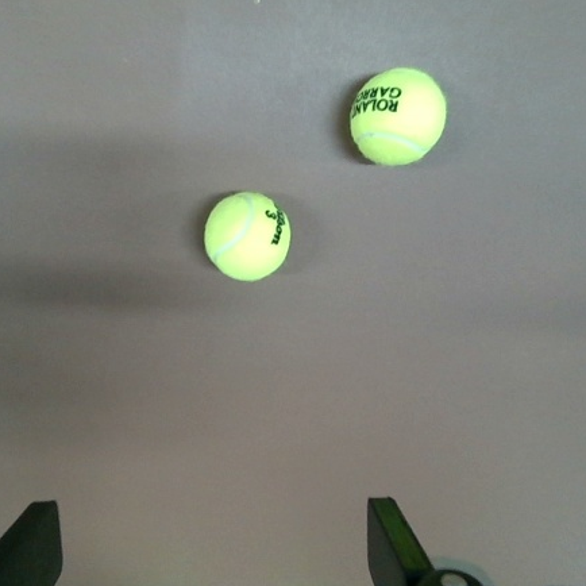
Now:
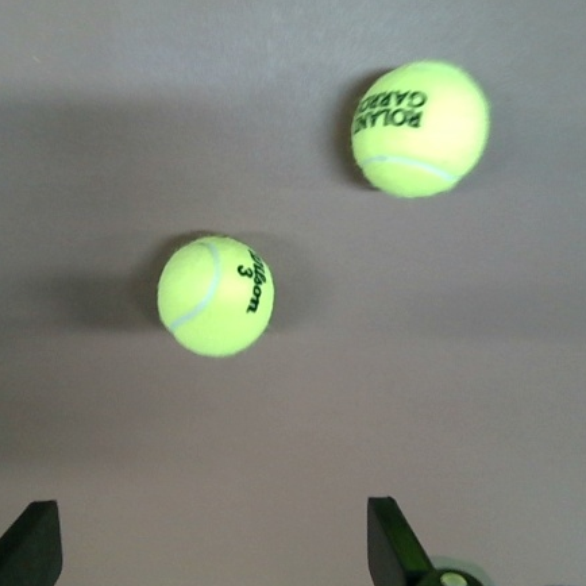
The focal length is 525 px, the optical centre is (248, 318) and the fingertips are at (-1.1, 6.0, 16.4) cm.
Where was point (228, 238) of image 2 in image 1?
[258, 193]
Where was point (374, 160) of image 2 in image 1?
[365, 136]
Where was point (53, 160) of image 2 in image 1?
[130, 133]
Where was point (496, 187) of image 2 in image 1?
[457, 162]
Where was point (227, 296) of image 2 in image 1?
[256, 231]
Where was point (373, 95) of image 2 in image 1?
[365, 90]
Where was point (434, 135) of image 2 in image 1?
[407, 118]
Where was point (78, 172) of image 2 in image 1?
[149, 143]
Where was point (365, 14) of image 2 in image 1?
[361, 34]
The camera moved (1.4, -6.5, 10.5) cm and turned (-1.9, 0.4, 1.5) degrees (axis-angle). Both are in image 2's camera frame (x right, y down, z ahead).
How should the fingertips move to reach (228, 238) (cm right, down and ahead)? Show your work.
Match in image 1: (258, 193)
Lens distortion: small
Corrected for the turn = (258, 193) rotated by (1.9, -0.4, -1.5) degrees = (251, 174)
Shift in y = 174 − 238 = -64 px
Pixels from centre = 174 − 318 = -144 px
Depth = (focal length × move down − pixels from centre × move ahead) ÷ shift = (525 × (-6.5) − (-144) × 10.5) ÷ (-64) = (-3412.5 − (-1512)) ÷ (-64) = -1900.5 ÷ (-64) = 29.7 cm
Right of the camera = (x − centre x) × depth ÷ focal length = (228 − 248) × 29.7 ÷ 525 = -1.1 cm
Down from the camera = (y − centre y) × depth ÷ focal length = (238 − 318) × 29.7 ÷ 525 = -4.5 cm
Offset = (right, down, depth) − fingertips = (-1.1, -4.5, 29.7) − (-1.1, 6.0, 16.4) = (0.0, -10.5, 13.3) cm
Is that point where the fingertips would close? no
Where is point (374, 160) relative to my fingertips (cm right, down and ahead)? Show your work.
Match in image 1: (365, 136)
Lens distortion: small
Corrected for the turn = (365, 136) rotated by (1.9, -0.4, -1.5) degrees = (357, 114)
Shift in y = 114 − 160 = -46 px
Pixels from centre = 114 − 318 = -204 px
Depth = (focal length × move down − pixels from centre × move ahead) ÷ shift = (525 × (-6.5) − (-204) × 10.5) ÷ (-46) = (-3412.5 − (-2142)) ÷ (-46) = -1270.5 ÷ (-46) = 27.6 cm
Right of the camera = (x − centre x) × depth ÷ focal length = (374 − 248) × 27.6 ÷ 525 = 6.6 cm
Down from the camera = (y − centre y) × depth ÷ focal length = (160 − 318) × 27.6 ÷ 525 = -8.3 cm
Offset = (right, down, depth) − fingertips = (6.6, -8.3, 27.6) − (-1.1, 6.0, 16.4) = (7.7, -14.3, 11.2) cm
Is that point where the fingertips would close? no
